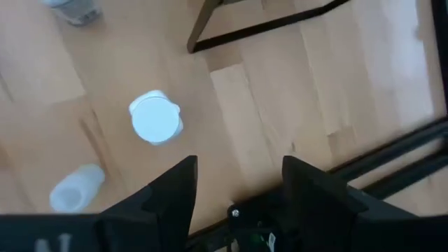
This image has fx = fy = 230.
How far does the camera sit from the white-capped bottle located at (155, 117), in millimeters? Format: JSON -> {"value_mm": 192}
In this picture, the white-capped bottle located at (155, 117) is left of the gripper or right? Format: JSON -> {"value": "left"}
